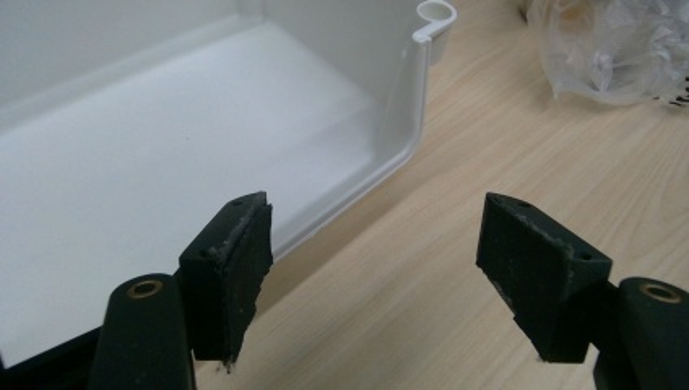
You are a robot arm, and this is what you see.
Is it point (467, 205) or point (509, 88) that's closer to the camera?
Point (467, 205)
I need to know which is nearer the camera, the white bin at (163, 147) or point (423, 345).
Point (423, 345)
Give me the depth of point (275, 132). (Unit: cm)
22.6 centimeters
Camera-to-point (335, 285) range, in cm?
17.8 centimeters
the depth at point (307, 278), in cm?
17.9 centimeters
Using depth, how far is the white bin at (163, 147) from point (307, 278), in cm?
12.4 centimeters
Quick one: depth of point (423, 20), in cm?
15.8 centimeters
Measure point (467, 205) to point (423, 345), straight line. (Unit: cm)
8.4 centimeters
